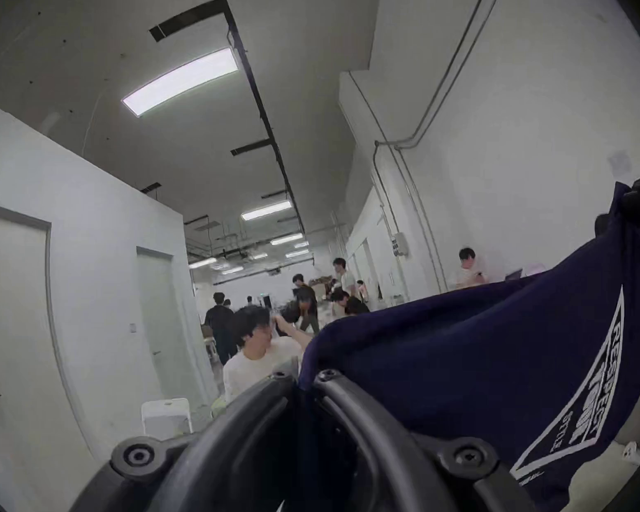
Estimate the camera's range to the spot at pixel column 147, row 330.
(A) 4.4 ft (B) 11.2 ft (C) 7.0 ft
(C) 7.0 ft
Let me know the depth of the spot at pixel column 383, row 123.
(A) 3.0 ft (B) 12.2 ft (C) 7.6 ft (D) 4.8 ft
(B) 12.2 ft
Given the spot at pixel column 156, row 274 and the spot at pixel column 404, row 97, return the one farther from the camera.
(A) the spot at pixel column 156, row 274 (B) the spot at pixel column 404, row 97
(B) the spot at pixel column 404, row 97
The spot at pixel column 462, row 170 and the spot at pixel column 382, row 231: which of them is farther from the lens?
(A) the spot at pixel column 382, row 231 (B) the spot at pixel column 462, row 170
(A) the spot at pixel column 382, row 231
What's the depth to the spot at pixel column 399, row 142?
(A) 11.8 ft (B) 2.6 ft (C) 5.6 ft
(A) 11.8 ft
